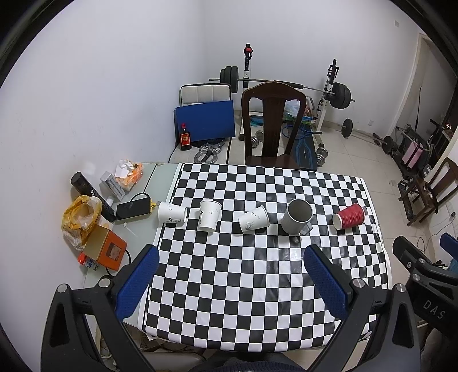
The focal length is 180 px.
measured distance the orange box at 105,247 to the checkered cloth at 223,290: 37.8 cm
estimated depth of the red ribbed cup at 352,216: 49.9 cm
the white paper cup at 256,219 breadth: 5.8 cm
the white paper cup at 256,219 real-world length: 8.8 cm
